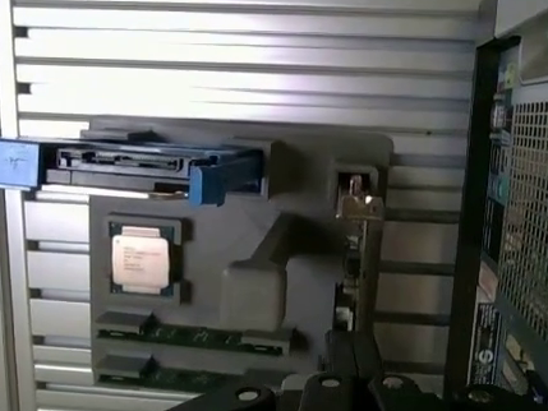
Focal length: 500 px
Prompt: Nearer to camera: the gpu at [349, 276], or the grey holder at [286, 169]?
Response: The gpu.

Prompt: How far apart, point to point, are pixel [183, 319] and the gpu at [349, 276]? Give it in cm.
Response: About 15.4 cm.

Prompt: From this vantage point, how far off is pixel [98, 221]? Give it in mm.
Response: About 385 mm.

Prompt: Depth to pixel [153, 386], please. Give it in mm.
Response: About 381 mm.

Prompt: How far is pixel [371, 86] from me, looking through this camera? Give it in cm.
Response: About 34.8 cm.

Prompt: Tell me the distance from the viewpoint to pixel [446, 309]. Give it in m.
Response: About 0.366 m.

